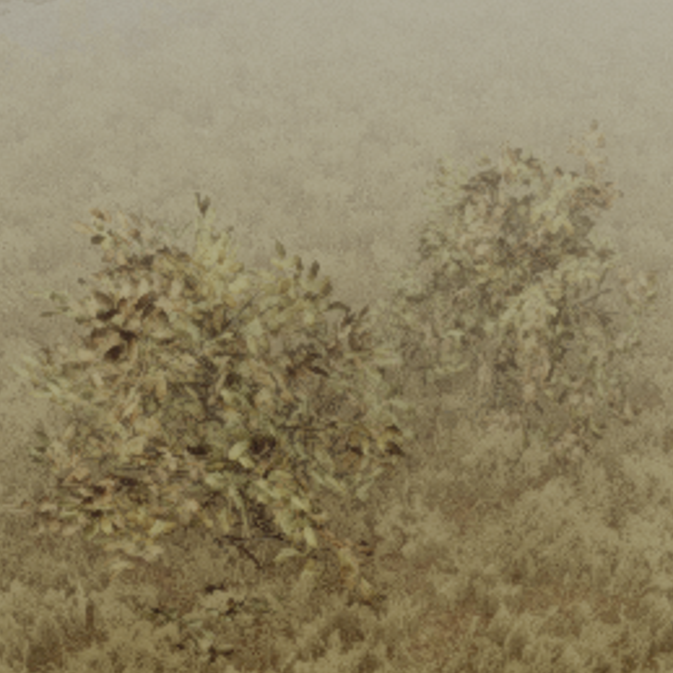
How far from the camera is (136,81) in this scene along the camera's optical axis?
1407 cm

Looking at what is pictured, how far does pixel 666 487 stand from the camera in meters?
6.25

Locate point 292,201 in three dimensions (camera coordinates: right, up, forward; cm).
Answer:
(-52, 169, 1165)

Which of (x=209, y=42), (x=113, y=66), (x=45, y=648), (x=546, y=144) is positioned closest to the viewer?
(x=45, y=648)

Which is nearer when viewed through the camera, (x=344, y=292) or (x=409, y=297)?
(x=409, y=297)

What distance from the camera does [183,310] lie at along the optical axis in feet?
17.0

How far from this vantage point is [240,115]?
13.3 metres

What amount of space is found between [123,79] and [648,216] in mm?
8290

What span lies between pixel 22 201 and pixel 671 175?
27.6ft

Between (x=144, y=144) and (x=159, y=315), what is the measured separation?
7.46m

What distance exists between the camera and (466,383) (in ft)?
26.0

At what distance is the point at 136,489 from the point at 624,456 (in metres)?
3.70

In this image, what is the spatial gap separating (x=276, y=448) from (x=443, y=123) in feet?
29.3

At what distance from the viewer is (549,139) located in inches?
504

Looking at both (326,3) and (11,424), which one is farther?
(326,3)

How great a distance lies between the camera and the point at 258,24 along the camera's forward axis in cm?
1553

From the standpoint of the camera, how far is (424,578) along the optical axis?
6.27 metres

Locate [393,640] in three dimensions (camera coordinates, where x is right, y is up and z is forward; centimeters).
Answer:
(42, -221, 573)

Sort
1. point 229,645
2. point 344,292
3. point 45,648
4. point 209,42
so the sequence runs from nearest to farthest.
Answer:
1. point 229,645
2. point 45,648
3. point 344,292
4. point 209,42

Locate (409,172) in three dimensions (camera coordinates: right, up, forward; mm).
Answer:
(982, 1984, 11033)

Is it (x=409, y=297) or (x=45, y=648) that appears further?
(x=409, y=297)

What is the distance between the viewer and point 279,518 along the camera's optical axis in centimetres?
494

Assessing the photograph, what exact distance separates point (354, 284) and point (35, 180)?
15.7 feet
